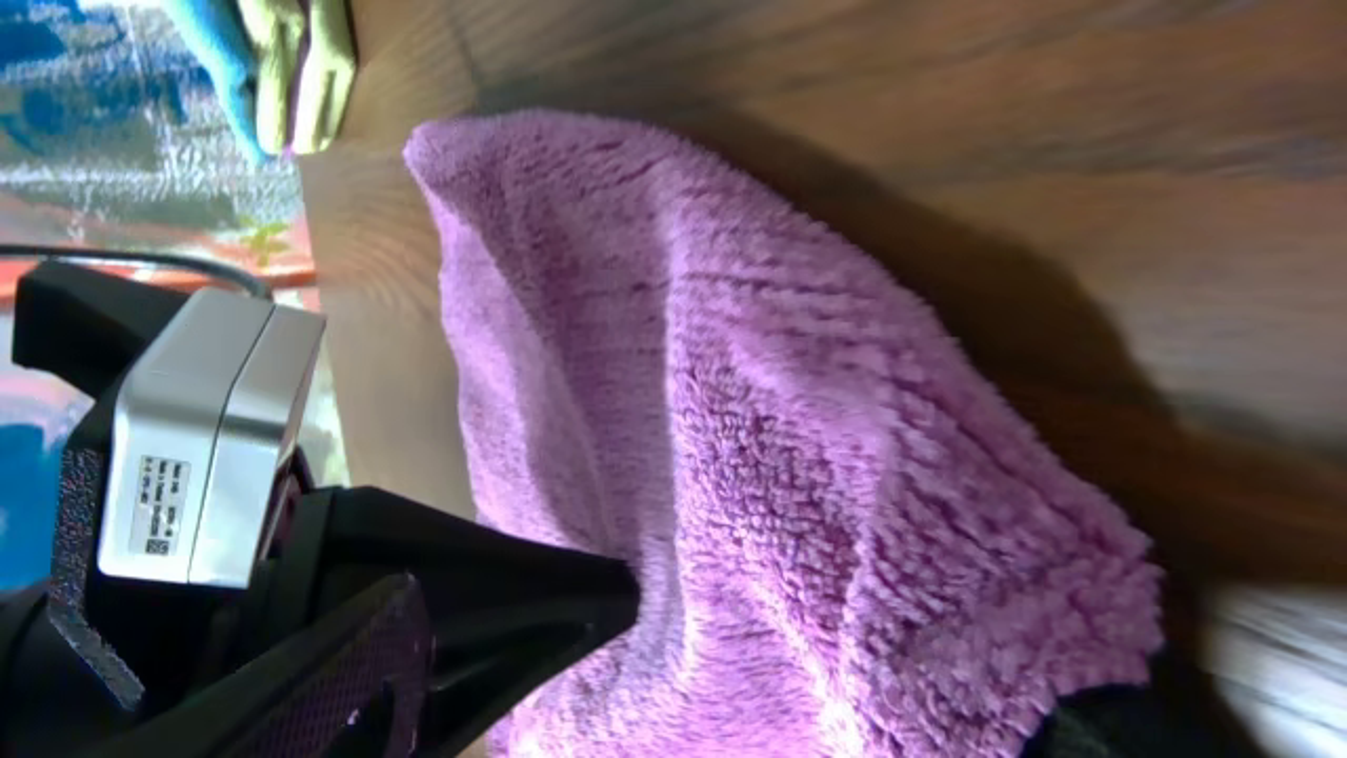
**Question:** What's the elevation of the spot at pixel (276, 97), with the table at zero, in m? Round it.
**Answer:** about 0.04 m

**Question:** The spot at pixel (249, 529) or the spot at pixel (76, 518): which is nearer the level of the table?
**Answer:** the spot at pixel (249, 529)

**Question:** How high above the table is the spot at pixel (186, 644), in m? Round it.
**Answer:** about 0.10 m

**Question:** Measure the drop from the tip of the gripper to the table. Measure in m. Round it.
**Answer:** about 0.04 m

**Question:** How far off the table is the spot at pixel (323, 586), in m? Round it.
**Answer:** about 0.08 m

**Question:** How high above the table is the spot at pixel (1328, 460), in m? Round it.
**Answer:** about 0.00 m

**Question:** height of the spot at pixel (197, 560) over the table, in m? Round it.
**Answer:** about 0.10 m

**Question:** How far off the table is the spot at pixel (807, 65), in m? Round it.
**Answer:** about 0.00 m

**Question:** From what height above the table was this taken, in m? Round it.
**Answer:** about 0.08 m

